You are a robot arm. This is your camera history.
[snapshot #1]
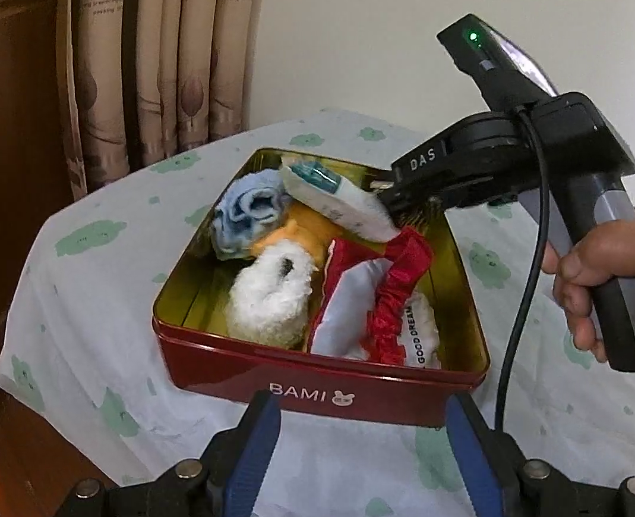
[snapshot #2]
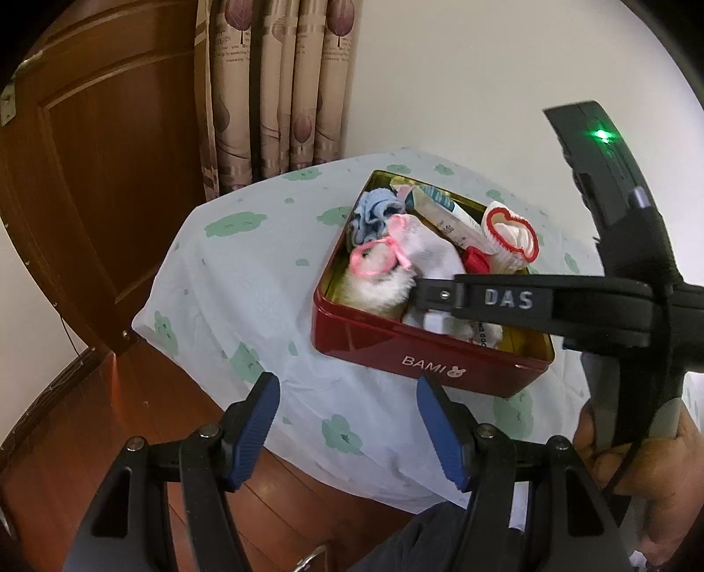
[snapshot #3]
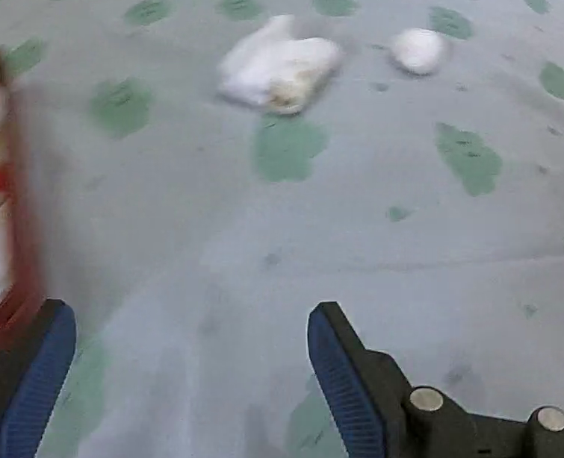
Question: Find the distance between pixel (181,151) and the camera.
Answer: 27.3 centimeters

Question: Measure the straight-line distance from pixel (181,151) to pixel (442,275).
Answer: 16.8 centimeters

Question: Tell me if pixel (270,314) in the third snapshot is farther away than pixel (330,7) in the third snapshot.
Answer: no

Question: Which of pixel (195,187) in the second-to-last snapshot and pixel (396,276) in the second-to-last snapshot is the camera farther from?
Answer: pixel (195,187) in the second-to-last snapshot

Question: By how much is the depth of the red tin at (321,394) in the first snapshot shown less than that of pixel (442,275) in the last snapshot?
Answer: 5.1 centimeters

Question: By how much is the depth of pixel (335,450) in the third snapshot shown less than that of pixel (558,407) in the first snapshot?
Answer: 4.2 centimeters

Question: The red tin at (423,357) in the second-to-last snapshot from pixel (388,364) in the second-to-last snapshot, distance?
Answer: 2.6 centimeters

